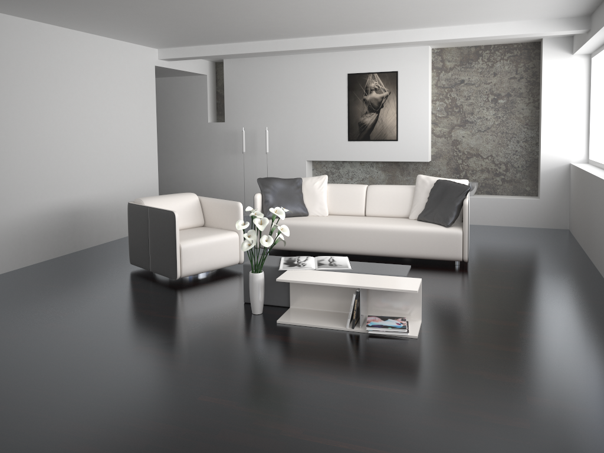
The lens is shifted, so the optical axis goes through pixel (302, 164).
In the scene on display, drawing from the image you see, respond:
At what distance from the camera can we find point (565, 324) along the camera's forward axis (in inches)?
140

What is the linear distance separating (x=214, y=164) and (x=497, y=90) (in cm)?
450

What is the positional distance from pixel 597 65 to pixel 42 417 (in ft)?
22.5

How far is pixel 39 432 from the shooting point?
236 cm

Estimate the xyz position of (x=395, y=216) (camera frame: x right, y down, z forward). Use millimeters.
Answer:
(1032, 574, 5735)

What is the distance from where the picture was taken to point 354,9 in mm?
5009

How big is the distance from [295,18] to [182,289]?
2903 millimetres

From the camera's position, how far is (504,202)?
7.07 meters

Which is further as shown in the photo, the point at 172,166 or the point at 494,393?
the point at 172,166

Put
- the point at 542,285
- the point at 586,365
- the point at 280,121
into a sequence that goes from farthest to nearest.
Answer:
the point at 280,121, the point at 542,285, the point at 586,365

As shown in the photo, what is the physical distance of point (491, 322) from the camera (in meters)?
3.60

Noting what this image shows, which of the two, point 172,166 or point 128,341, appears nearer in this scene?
point 128,341

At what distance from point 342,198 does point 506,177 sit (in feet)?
9.09

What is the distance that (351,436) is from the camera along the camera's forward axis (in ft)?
7.54

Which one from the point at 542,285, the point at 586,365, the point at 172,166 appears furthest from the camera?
the point at 172,166

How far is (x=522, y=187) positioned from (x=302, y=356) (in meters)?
5.22

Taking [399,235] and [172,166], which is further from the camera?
[172,166]

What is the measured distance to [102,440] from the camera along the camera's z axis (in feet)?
7.49

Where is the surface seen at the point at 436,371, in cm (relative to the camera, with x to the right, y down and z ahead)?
(75, 116, 289)

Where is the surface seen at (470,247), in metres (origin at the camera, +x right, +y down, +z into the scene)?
(1.91, 0.94, 5.87)

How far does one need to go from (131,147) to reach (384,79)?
3650 millimetres

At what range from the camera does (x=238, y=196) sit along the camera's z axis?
848cm

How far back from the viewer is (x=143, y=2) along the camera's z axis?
4610 mm
